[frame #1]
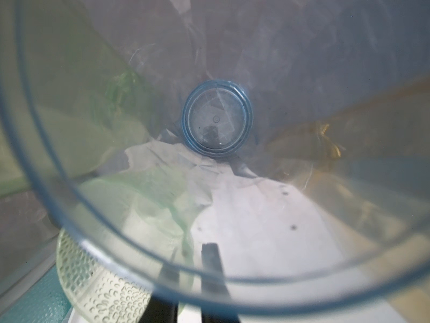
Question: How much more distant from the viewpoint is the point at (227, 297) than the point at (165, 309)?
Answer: about 3.0 cm

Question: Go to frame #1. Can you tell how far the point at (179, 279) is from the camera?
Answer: about 7.8 cm

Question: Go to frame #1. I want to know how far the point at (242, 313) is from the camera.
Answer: about 9.2 cm

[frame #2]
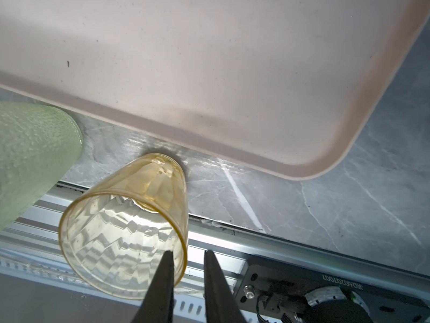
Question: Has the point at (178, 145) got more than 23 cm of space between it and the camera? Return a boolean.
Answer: false

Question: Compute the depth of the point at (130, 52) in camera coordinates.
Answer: about 12.6 cm

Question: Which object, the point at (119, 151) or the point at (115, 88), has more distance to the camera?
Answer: the point at (119, 151)

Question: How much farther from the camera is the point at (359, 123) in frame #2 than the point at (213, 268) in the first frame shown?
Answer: 4.6 cm

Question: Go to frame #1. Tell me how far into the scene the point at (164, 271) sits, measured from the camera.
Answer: about 8.5 cm

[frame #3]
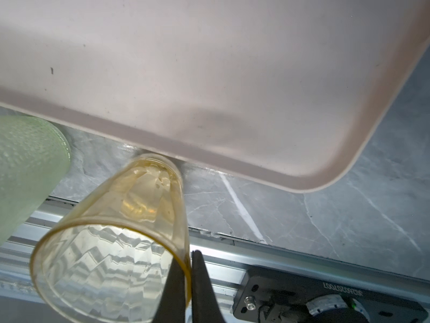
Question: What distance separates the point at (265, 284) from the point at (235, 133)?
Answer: about 16.5 cm

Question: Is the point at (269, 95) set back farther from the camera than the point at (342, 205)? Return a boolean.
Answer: false

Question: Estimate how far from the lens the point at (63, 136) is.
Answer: about 13.1 cm

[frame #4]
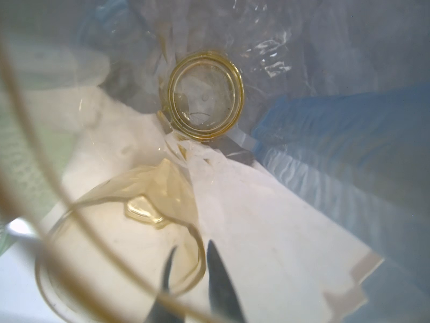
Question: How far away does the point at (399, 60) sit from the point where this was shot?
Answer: about 17.9 cm

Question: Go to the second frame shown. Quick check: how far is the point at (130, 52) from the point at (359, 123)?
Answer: about 17.3 cm

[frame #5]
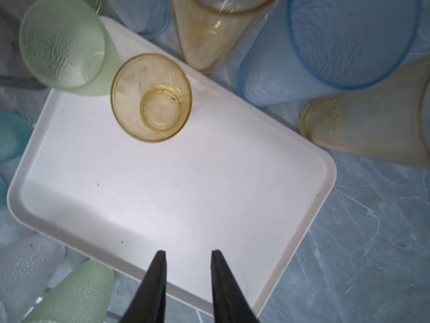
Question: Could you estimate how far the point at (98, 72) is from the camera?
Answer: about 14.3 cm

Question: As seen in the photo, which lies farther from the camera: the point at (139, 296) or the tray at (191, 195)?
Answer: the tray at (191, 195)

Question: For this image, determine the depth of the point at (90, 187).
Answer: about 22.8 cm

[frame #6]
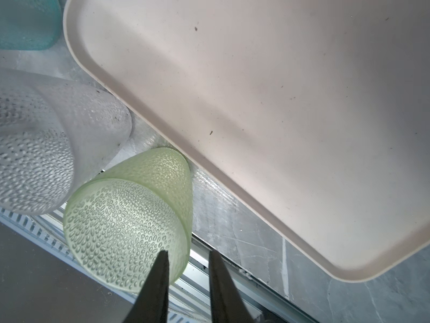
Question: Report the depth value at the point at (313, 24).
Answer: about 15.1 cm

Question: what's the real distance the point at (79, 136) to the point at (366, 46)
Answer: about 21.6 cm

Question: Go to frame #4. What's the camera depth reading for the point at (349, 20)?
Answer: about 15.9 cm

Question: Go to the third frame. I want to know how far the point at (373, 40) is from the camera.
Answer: about 12.5 cm

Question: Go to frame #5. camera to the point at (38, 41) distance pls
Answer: about 13.8 cm

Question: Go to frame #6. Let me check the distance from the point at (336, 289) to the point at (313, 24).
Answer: about 27.1 cm

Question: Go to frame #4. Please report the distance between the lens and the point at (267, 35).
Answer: about 14.7 cm

